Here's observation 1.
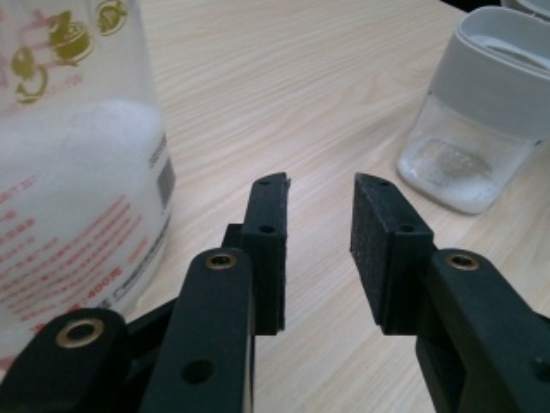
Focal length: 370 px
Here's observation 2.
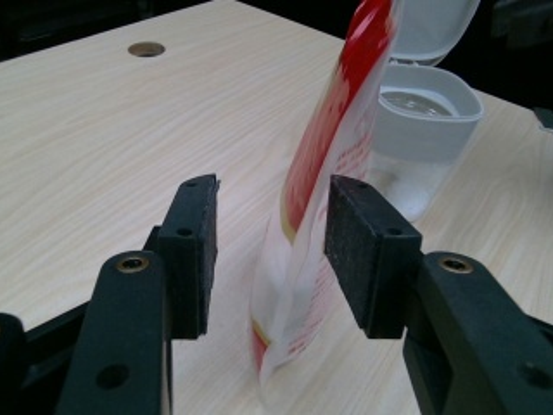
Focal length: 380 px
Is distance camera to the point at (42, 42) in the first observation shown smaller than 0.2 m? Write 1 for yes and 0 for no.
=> 1
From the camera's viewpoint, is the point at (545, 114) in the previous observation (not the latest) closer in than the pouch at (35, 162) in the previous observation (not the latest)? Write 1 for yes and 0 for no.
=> 0
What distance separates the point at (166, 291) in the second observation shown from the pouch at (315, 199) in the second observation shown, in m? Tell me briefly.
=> Close to 0.066 m.
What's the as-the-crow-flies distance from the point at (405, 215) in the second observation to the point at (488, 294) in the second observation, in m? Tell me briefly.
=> Roughly 0.252 m.
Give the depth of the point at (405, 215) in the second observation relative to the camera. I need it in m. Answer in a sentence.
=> The point at (405, 215) in the second observation sits about 0.311 m away.
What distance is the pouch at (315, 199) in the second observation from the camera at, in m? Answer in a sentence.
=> It's about 0.124 m away.
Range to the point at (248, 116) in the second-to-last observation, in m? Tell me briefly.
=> 0.298 m from the camera.
